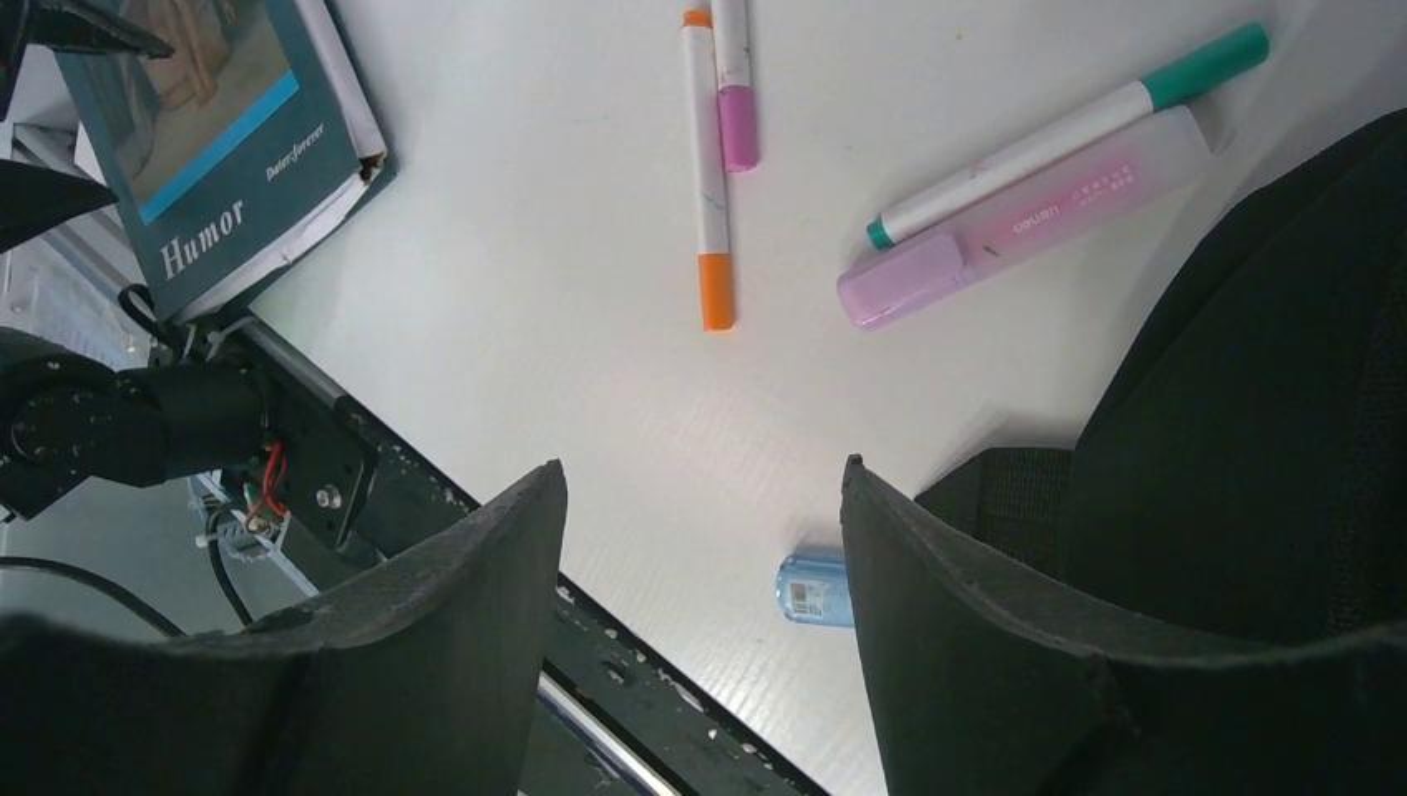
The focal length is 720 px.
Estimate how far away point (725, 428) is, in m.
0.299
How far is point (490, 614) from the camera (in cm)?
9.7
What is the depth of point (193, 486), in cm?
46.7
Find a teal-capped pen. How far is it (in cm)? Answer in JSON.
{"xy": [1238, 50], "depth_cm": 20.4}
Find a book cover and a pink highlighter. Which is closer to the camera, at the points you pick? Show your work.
Book cover: at (218, 125), depth: about 36.3 cm
Pink highlighter: at (1145, 161), depth: about 21.4 cm
Compare the depths: 21.4 < 36.3
Closer to the camera: pink highlighter
